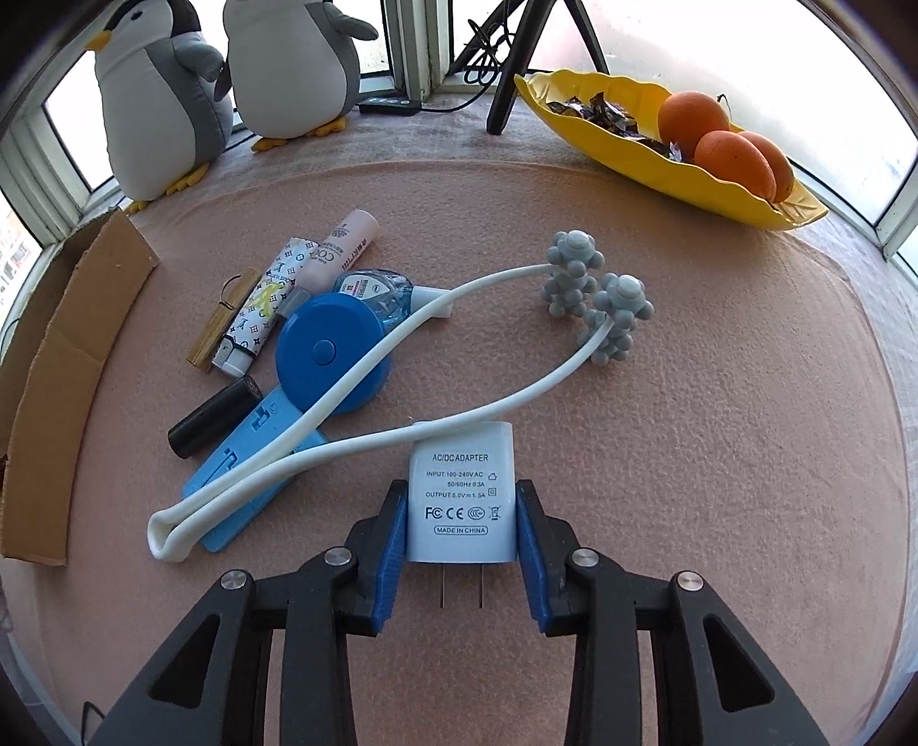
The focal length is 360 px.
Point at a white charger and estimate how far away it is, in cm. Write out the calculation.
Position in the image: (460, 480)
Edge pixels: (461, 429), (461, 563)
Size in the image = 563 - 429 = 134 px
Actual size ≈ 4.3 cm
Distance = focal length · actual size / size in the image = 360 · 4.3 / 134 = 11.6 cm
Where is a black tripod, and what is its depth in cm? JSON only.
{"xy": [505, 104], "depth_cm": 21.3}
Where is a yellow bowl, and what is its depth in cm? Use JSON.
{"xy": [687, 182], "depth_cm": 15.1}
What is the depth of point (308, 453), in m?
0.11
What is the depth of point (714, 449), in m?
0.13
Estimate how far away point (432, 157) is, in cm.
21.8
